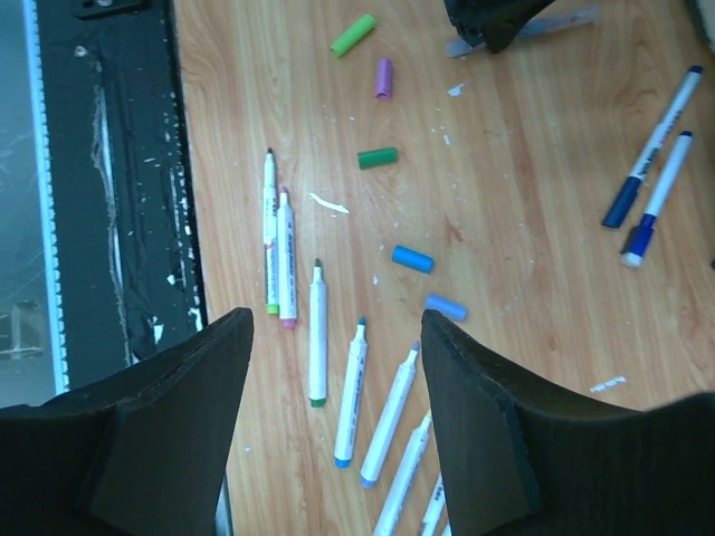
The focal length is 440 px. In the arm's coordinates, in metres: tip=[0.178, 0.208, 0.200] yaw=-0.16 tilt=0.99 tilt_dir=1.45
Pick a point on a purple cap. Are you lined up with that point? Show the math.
Purple cap: at (383, 80)
Where the gripper would land if it went straight down: (361, 319)
Gap right in the image ≈ 0.018 m
Gap up in the image ≈ 0.189 m
Image right, in the arm's axes = (cos(yaw), sin(yaw)) = (cos(-0.16), sin(-0.16)) = (0.987, -0.159)
Image up, in the arm's axes = (-sin(yaw), cos(yaw)) = (0.159, 0.987)
Move = gap right × image right + gap up × image up = 0.018 × (0.987, -0.159) + 0.189 × (0.159, 0.987) = (0.048, 0.184) m
Goal = tip + move = (0.178, 0.208) + (0.048, 0.184) = (0.226, 0.392) m
Distance to move = √(0.048² + 0.184²) = 0.190 m
Lined up (within 0.02 m)? 0.190 ≥ 0.02, so no
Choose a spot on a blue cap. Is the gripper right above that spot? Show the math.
Blue cap: at (418, 261)
Where the gripper would land if it went straight down: (361, 319)
Gap right in the image ≈ 0.043 m
Gap up in the image ≈ 0.044 m
Image right, in the arm's axes = (cos(yaw), sin(yaw)) = (cos(-0.16), sin(-0.16)) = (0.987, -0.159)
Image up, in the arm's axes = (-sin(yaw), cos(yaw)) = (0.159, 0.987)
Move = gap right × image right + gap up × image up = 0.043 × (0.987, -0.159) + 0.044 × (0.159, 0.987) = (0.049, 0.037) m
Goal = tip + move = (0.178, 0.208) + (0.049, 0.037) = (0.227, 0.245) m
Distance to move = √(0.049² + 0.037²) = 0.061 m
Lined up (within 0.02 m)? 0.061 ≥ 0.02, so no
